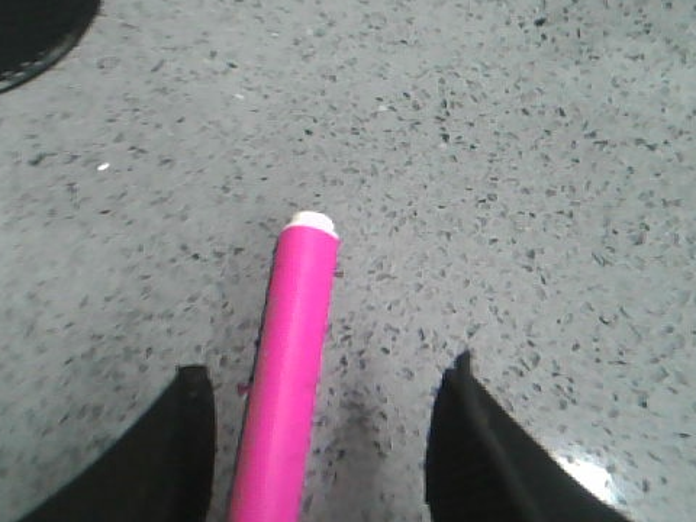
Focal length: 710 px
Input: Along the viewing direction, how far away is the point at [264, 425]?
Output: 16.5 centimeters
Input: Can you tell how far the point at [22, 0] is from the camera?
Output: 20.4 centimeters
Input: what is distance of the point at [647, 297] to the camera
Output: 18.6 centimeters
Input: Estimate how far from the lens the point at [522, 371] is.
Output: 18.1 centimeters
